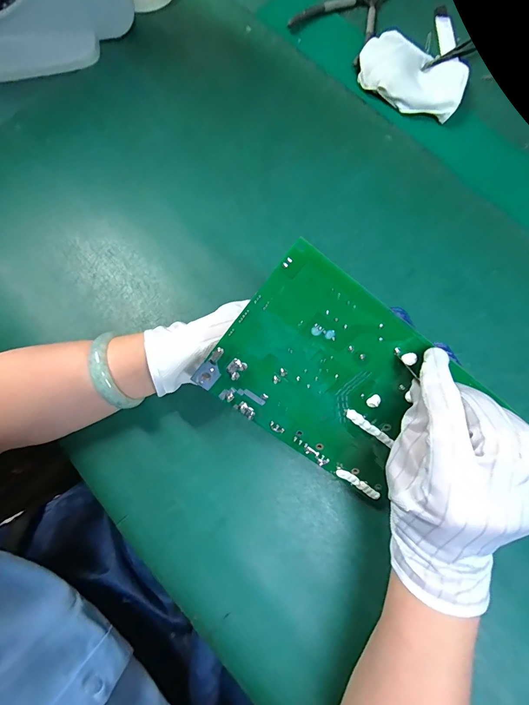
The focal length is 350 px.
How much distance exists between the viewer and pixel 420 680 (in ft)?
0.729

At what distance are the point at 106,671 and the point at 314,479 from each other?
215 millimetres

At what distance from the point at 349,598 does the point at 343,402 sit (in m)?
0.183

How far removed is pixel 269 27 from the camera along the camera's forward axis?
456 millimetres

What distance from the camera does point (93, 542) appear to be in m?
0.379

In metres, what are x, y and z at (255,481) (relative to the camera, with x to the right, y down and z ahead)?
(-0.009, 0.123, 0.331)

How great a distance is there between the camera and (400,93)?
40.9 centimetres

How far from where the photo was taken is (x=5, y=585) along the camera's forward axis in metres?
0.245

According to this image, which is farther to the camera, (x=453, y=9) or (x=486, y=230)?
(x=453, y=9)

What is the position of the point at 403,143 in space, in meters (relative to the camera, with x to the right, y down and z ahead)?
(0.165, -0.249, 0.415)

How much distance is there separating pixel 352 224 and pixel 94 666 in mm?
460

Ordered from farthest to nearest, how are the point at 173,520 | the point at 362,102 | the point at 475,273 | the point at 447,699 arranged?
the point at 362,102 > the point at 475,273 > the point at 173,520 > the point at 447,699

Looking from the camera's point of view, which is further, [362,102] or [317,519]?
[362,102]

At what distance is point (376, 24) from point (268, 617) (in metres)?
0.688

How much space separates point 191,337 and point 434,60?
0.465m

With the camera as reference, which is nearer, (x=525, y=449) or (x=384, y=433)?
(x=525, y=449)

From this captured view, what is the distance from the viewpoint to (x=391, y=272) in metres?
0.379

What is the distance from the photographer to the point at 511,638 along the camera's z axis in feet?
0.978

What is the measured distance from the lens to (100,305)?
0.363 metres

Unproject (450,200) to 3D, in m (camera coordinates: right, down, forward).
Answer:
(0.215, -0.176, 0.402)

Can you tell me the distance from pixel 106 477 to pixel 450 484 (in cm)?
28.6

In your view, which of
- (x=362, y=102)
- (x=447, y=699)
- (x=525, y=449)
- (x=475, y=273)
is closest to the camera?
(x=525, y=449)

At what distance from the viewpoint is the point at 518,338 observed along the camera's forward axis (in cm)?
36.3
